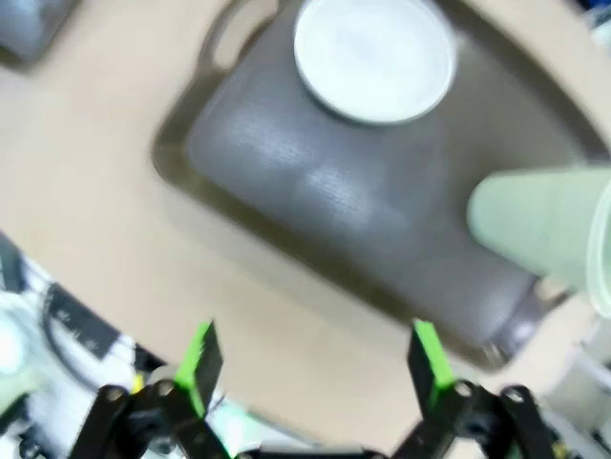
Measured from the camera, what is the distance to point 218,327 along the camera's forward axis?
30.1 centimetres

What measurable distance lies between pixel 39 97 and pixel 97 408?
33.2 cm

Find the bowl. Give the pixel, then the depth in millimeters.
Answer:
(374, 57), 249 millimeters

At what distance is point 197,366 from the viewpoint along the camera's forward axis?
0.106 meters

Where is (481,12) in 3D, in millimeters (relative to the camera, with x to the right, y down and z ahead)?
(155, -202, 238)

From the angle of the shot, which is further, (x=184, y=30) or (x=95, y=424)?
(x=184, y=30)

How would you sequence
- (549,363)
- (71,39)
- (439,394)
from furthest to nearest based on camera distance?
1. (549,363)
2. (71,39)
3. (439,394)

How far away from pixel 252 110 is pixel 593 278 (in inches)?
10.39

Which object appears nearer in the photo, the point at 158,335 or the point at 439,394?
the point at 439,394

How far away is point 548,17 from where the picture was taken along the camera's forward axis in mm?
266

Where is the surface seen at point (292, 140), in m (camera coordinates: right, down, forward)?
(-0.013, -0.078, 0.271)

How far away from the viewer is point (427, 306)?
0.988ft

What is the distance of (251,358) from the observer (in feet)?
1.012

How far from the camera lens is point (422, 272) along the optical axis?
0.968 ft

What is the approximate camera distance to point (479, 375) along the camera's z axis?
32.0 centimetres

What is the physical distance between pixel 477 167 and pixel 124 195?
0.316 metres

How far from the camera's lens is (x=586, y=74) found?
10.93 inches

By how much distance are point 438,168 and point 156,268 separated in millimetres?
263
